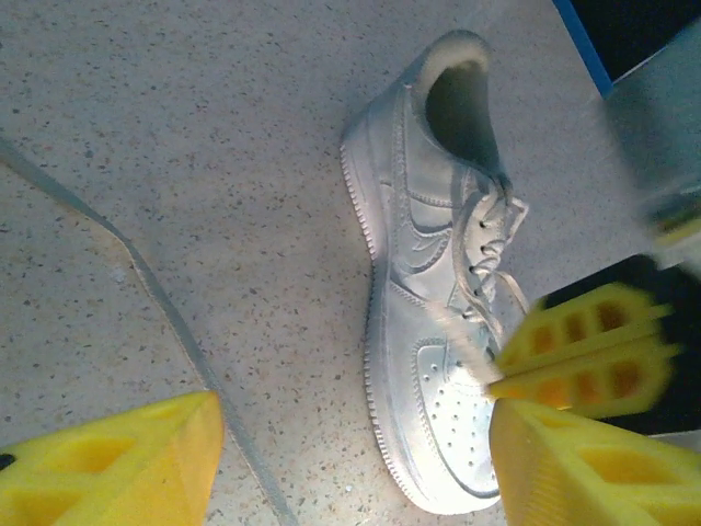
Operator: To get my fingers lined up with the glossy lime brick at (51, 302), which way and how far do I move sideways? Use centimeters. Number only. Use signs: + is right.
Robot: not found
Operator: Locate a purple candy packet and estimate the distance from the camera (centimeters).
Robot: can't see any purple candy packet
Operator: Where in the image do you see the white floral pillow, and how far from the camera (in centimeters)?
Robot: no white floral pillow visible
Operator: Point to the working shoe, then give the depth in centimeters.
Robot: (439, 329), 23.4 centimetres
